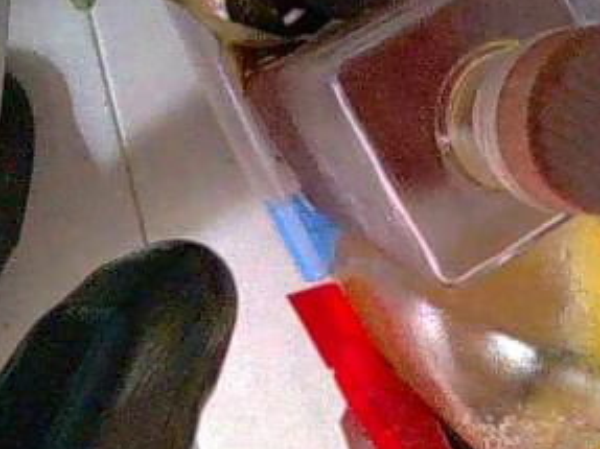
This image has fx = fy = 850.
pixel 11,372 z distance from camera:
74 millimeters
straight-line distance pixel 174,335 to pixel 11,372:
16 millimeters
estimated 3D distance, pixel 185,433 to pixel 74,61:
518 millimeters
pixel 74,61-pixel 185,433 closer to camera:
pixel 185,433
